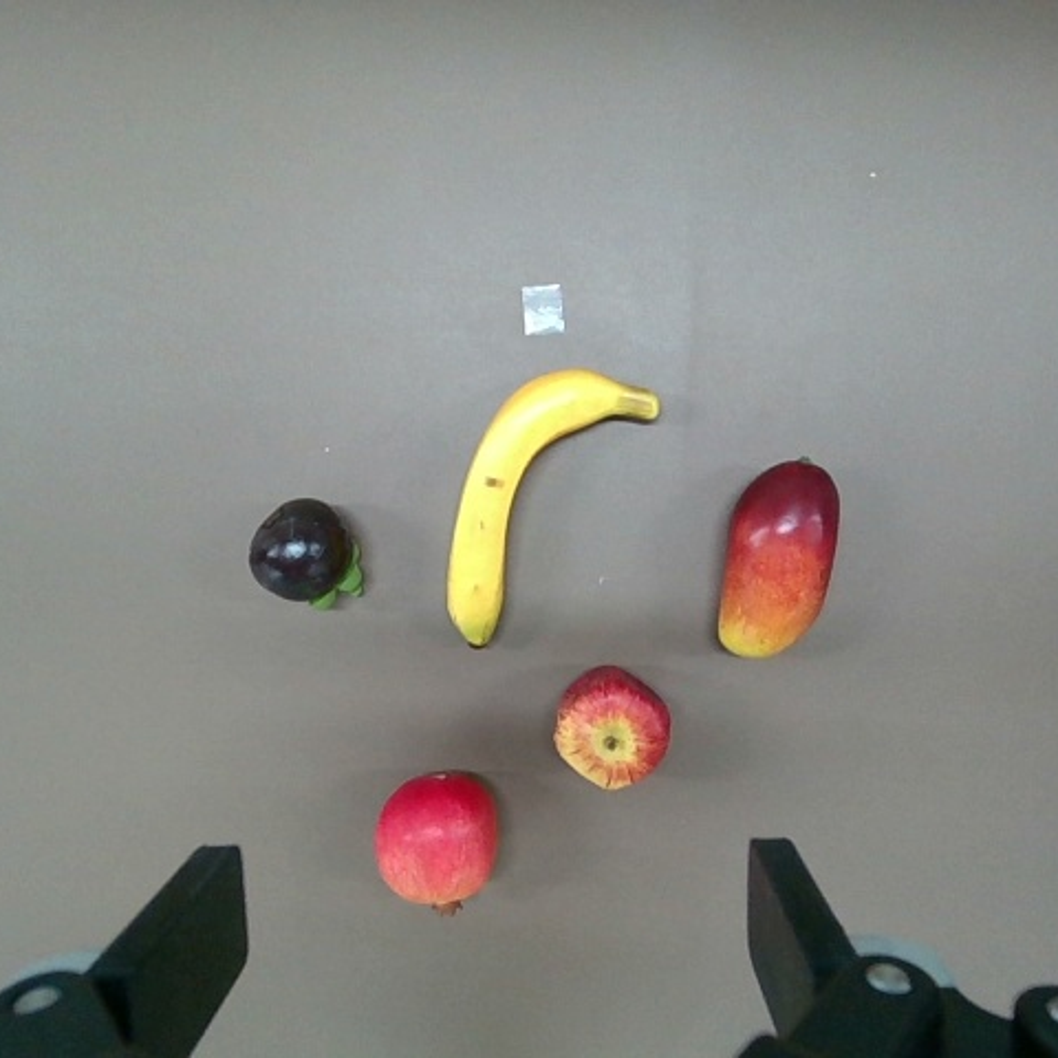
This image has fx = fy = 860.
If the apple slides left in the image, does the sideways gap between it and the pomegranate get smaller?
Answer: yes
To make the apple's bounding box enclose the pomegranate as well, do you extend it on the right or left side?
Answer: left
